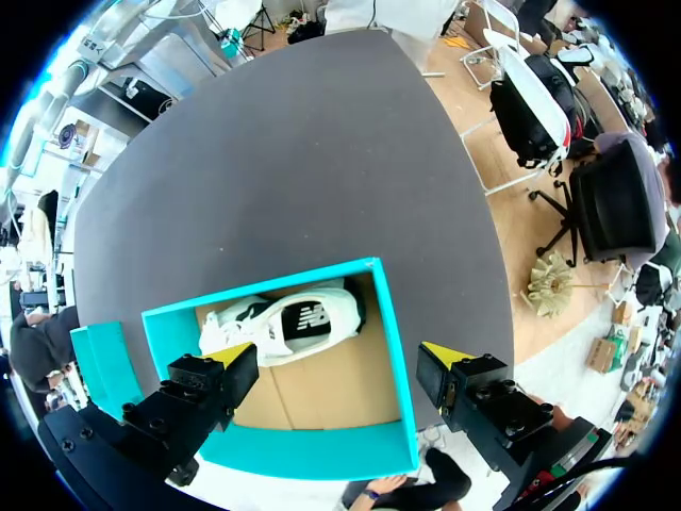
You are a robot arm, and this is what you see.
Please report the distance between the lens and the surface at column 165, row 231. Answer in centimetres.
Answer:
roughly 41.4 cm
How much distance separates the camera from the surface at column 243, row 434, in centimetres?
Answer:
roughly 32.8 cm
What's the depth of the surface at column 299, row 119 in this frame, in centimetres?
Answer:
roughly 38.4 cm
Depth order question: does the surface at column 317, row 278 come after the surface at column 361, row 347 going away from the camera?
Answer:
no
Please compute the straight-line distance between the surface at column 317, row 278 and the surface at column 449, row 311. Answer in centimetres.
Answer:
roughly 24.2 cm
